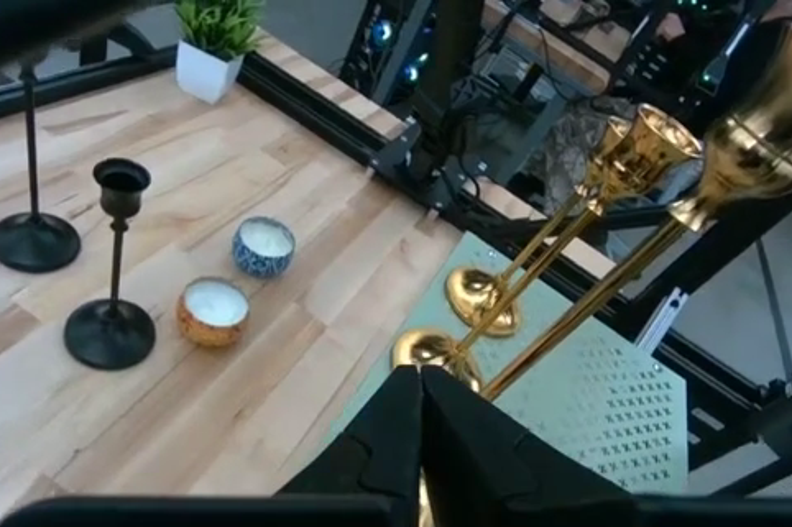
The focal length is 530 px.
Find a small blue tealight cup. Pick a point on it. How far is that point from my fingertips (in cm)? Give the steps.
Where the fingertips would meet: at (422, 393), depth ≈ 11.0 cm
Small blue tealight cup: at (262, 243), depth ≈ 55.6 cm
Ahead = object depth − fingertip depth = 55.6 − 11.0 = 44.6 cm
Right of the fingertips ≈ -12.6 cm
Down from the fingertips ≈ -7.8 cm
Total distance = √(ahead² + right² + down²) = √(44.6² + (-12.6)² + (-7.8)²) = 47.0 cm
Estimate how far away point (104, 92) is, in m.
0.67
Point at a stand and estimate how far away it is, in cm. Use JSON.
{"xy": [35, 240], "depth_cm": 47.1}
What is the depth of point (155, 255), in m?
0.53
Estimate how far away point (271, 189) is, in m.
0.69
